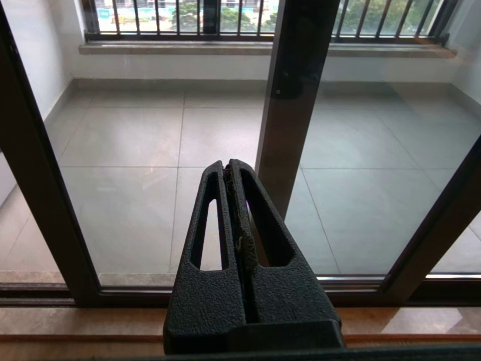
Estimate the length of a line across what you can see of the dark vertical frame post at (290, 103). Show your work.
True size: about 8.0 cm
Edges: (265, 98), (312, 109)
Size in pixels = sqrt((312 - 265)^2 + (109 - 98)^2) = 48 px
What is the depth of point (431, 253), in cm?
72.8
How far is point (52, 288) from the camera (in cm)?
96.3
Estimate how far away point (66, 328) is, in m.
0.920
